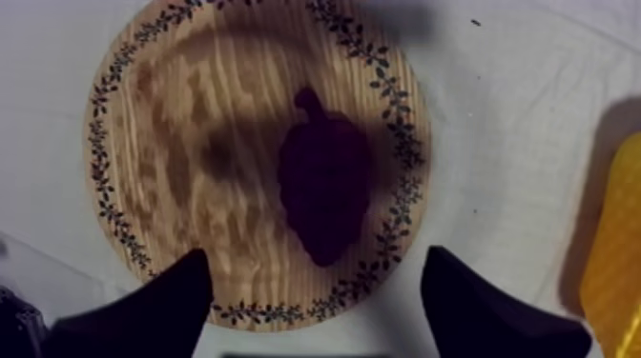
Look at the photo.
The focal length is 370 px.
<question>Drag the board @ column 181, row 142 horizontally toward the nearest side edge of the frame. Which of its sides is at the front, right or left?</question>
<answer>left</answer>
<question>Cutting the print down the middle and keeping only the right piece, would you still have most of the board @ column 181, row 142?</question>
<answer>no</answer>
